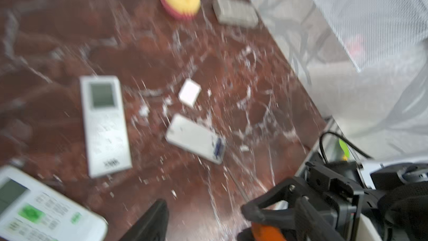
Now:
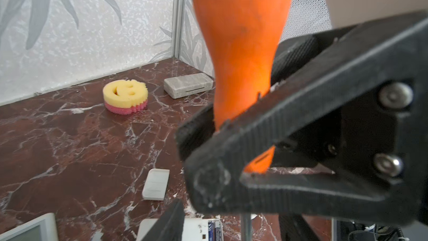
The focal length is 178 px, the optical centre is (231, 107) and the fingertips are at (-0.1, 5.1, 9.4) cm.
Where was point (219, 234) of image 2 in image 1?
[222, 148]
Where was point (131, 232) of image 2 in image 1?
[166, 118]
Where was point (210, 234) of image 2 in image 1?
[217, 145]
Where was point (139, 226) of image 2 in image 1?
[172, 117]
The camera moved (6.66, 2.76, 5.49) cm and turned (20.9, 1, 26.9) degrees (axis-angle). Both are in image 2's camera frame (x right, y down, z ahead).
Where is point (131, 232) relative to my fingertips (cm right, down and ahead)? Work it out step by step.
In image 1: (166, 118)
Lens distortion: small
With the camera's turn undone = (166, 118) rotated by (-20.9, -1, -26.9) degrees = (184, 220)
Disparity in x = 184 − 131 = 53 px
Pixels from centre = 184 − 231 = -47 px
Depth = (focal length × move right − pixels from centre × move ahead) ÷ disparity = (178 × 6.66 − (-47) × 5.49) ÷ 53 = (1185.48 − (-258.03)) ÷ 53 = 1443.51 ÷ 53 = 27.2 cm
Right of the camera ≈ -15.3 cm
Down from the camera ≈ 17.9 cm
From the fingertips = (right, down, depth) − fingertips = (-15.3, 17.9, 27.2) − (-0.1, 5.1, 9.4) = (-15.2, 12.8, 17.8) cm
Between the fingers? no
